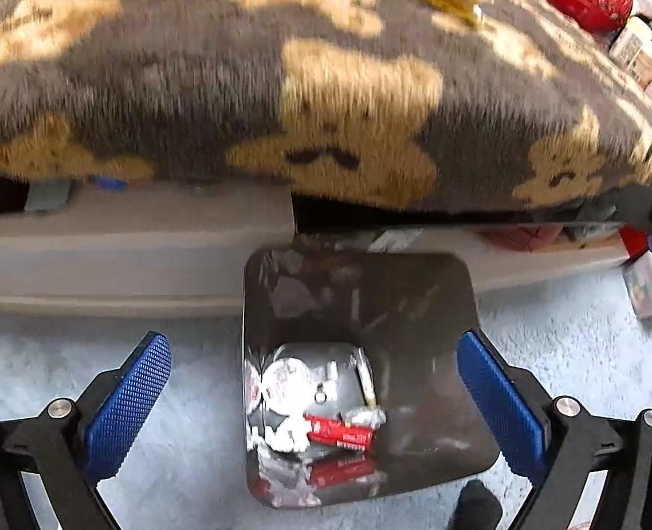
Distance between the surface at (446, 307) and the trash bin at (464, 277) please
My estimate is 3.7 centimetres.
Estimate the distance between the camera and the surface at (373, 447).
39.7 centimetres, roughly.
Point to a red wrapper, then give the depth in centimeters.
(338, 432), 39.9 centimetres
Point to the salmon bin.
I can't see the salmon bin here.
